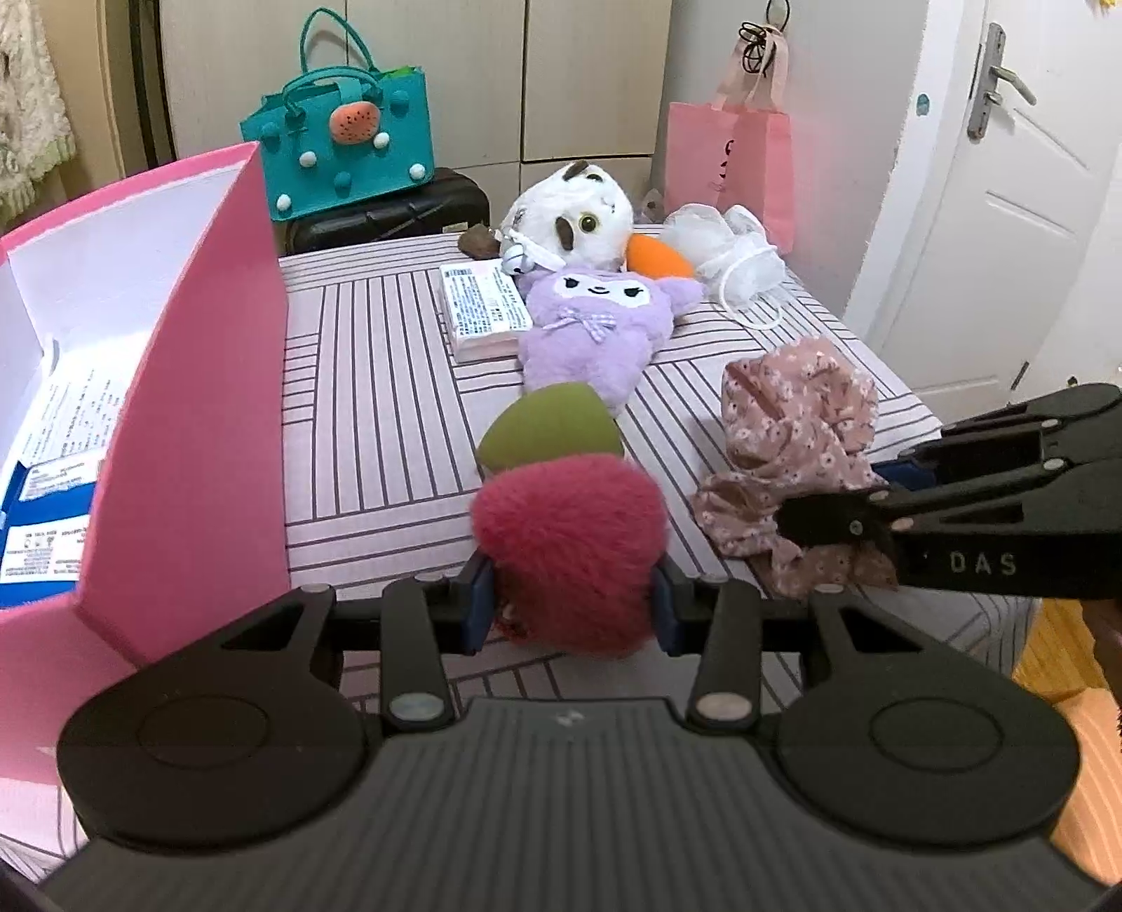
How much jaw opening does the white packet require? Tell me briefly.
Roughly 4.3 centimetres.
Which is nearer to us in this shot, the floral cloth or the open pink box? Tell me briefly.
The open pink box sits closer.
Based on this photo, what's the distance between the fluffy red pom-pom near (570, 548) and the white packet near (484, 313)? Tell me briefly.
They're about 16.3 centimetres apart.
